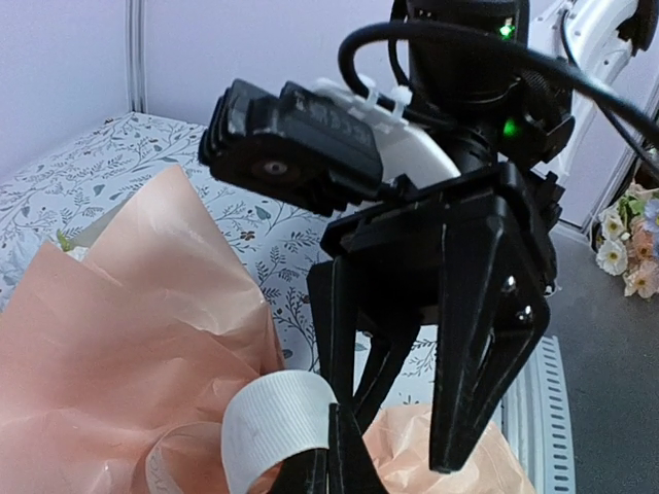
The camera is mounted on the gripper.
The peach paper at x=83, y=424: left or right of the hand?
left

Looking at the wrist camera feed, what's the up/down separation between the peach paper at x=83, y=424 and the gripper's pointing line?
down: 88 mm

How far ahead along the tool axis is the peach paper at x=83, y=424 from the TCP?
36 mm

